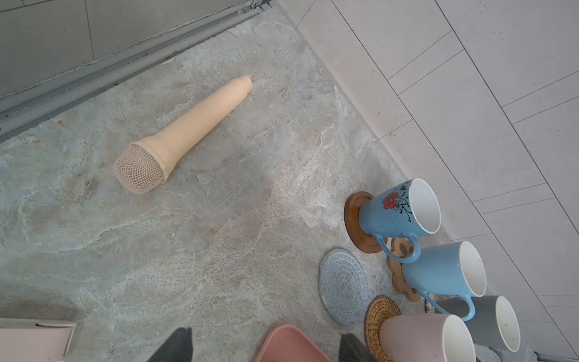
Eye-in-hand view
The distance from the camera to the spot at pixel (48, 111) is 24.4 centimetres.
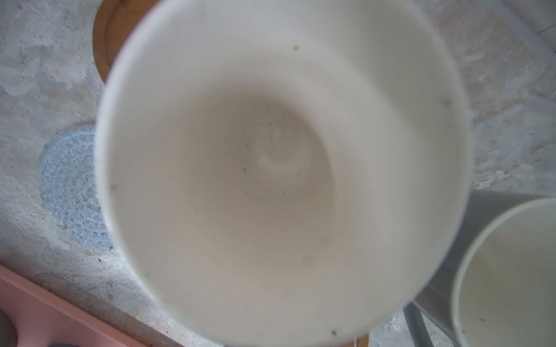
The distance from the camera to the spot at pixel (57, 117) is 17.6 centimetres.
